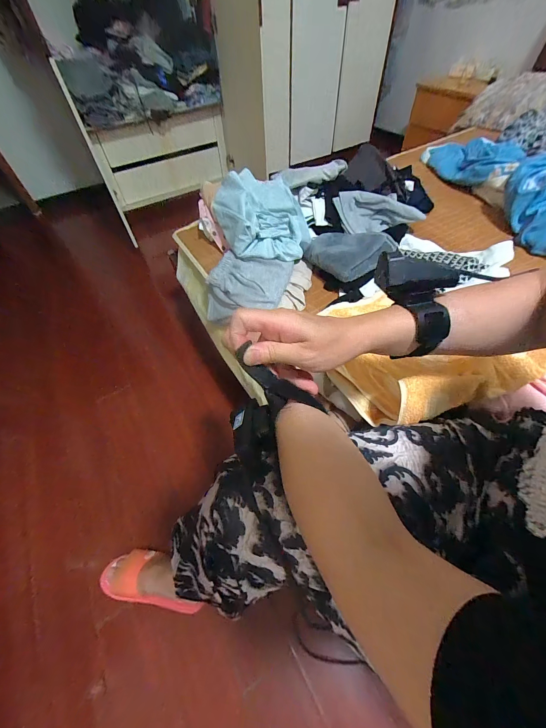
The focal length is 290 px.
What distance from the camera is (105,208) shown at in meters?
2.03

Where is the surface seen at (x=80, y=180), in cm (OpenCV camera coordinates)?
(-123.7, -118.2, 185.2)

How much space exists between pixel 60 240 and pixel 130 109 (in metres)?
1.11

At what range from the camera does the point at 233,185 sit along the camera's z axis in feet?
2.58

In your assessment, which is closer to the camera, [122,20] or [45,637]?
[45,637]

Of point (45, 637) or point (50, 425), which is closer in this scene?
point (45, 637)

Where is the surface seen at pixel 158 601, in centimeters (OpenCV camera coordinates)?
(-23.0, 47.6, 57.7)

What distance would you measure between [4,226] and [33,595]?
2.19 m

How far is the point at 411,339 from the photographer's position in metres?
0.29

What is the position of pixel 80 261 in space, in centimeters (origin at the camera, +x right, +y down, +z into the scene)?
(-147.2, -78.3, 220.3)

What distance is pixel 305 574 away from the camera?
0.26m

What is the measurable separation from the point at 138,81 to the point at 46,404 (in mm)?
1564

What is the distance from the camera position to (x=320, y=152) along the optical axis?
2105 mm

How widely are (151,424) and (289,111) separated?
6.533 ft

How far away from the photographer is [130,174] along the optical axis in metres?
1.66

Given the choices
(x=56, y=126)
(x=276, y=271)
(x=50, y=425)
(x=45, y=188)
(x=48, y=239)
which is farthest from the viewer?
(x=48, y=239)

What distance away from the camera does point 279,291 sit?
70.4 cm

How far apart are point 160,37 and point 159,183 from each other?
624 mm

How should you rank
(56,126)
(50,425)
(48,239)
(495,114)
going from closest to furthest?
(50,425)
(495,114)
(56,126)
(48,239)

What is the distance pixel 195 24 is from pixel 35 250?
1.69m

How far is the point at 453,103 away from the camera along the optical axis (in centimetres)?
167.2

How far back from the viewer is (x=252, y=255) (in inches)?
29.48
